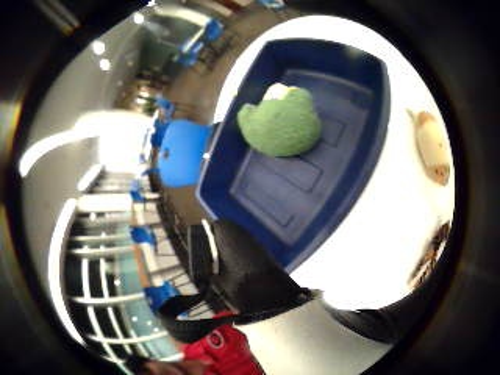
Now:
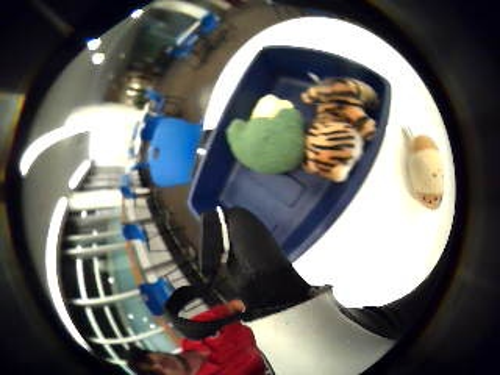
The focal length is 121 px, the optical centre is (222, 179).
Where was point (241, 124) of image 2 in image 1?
[251, 107]
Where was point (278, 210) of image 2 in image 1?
[294, 197]
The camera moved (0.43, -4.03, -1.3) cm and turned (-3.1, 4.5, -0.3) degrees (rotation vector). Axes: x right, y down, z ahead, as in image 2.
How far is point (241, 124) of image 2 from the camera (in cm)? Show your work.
In image 1: (251, 107)
Lens distortion: too large to triangulate
Depth by eye ~ 21.8 cm
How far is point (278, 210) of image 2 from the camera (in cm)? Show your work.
In image 1: (294, 197)
Lens distortion: too large to triangulate
Depth by eye ~ 23.5 cm
